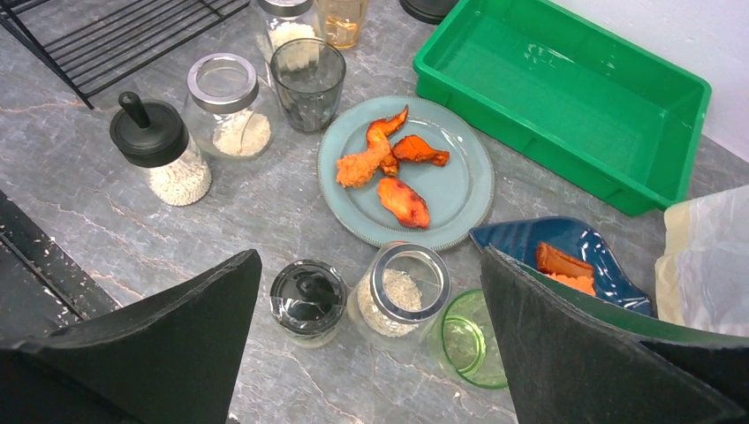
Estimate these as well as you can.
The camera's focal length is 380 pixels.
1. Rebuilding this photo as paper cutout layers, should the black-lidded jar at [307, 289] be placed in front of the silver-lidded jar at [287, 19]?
Yes
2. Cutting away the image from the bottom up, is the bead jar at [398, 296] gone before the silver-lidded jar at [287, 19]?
Yes
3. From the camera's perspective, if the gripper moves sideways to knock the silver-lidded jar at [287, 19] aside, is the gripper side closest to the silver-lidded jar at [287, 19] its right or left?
Left
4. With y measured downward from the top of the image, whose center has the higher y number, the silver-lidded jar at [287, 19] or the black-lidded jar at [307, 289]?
The black-lidded jar
